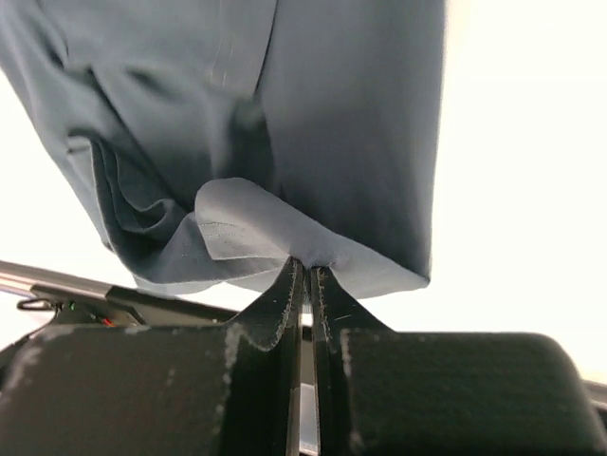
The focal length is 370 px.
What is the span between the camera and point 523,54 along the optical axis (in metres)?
0.155

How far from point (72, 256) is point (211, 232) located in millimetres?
301

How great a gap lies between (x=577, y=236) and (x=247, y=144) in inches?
8.35

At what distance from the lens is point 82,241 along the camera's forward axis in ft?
1.281

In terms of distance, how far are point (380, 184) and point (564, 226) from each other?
109 millimetres

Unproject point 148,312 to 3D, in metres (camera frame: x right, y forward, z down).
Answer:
(-0.178, 0.421, 0.097)

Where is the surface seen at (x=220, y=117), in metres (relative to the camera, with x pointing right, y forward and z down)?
(-0.055, 0.242, -0.073)

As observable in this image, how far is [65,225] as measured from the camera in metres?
0.376

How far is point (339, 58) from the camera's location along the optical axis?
0.177m

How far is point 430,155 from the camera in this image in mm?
201

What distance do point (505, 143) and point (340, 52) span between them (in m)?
0.095

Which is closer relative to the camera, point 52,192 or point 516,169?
point 516,169

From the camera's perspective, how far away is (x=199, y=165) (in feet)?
0.874

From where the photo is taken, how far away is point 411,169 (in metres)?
0.210

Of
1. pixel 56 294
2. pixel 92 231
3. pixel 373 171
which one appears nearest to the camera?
pixel 373 171

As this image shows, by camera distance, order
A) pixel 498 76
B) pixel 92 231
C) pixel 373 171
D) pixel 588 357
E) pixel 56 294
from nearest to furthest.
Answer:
1. pixel 498 76
2. pixel 373 171
3. pixel 588 357
4. pixel 92 231
5. pixel 56 294

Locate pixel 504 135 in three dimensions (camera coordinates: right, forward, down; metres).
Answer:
(0.102, 0.181, -0.047)

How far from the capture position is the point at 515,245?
227mm

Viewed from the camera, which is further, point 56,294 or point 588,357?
point 56,294

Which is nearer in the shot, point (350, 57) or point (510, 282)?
point (350, 57)

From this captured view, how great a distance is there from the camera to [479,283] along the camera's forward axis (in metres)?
0.259

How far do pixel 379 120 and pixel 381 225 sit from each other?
66 millimetres

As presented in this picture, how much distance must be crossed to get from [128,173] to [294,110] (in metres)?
0.126
